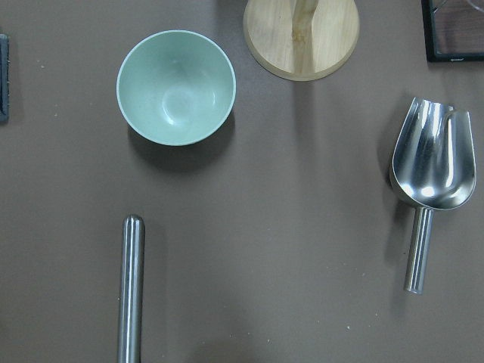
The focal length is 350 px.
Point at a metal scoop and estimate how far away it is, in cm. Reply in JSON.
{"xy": [432, 169], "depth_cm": 41.6}
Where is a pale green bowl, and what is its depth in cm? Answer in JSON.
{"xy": [175, 86], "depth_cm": 44.4}
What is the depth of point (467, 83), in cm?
45.2
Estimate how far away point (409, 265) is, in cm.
38.2
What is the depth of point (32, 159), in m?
0.442
